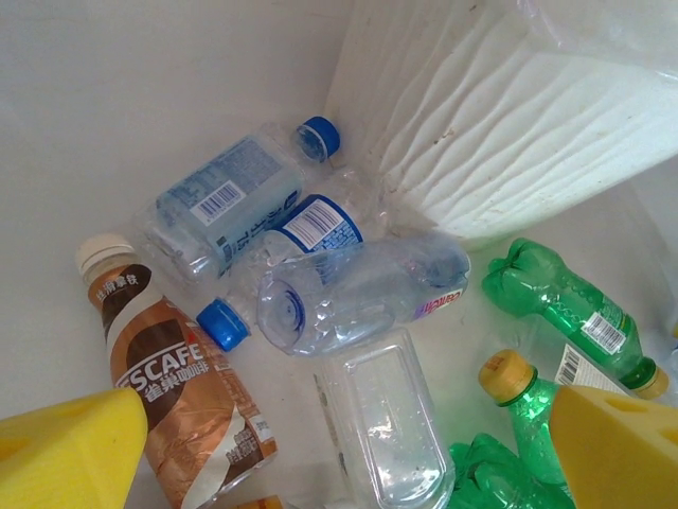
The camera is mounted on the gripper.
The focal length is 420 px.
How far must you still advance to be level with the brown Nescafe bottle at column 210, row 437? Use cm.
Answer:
That'd be 7.5 centimeters.
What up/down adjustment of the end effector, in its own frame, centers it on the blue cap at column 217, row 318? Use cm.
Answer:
It's 7.1 centimeters down in the gripper's frame.
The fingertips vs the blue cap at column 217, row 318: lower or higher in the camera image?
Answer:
In the camera image, the fingertips appear lower than the blue cap at column 217, row 318.
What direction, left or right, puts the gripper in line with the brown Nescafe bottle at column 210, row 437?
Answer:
Pretty sure it's left.
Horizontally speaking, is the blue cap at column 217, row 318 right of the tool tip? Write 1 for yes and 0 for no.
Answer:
0
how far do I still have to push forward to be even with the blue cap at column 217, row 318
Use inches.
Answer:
I'd say 5.4 inches.
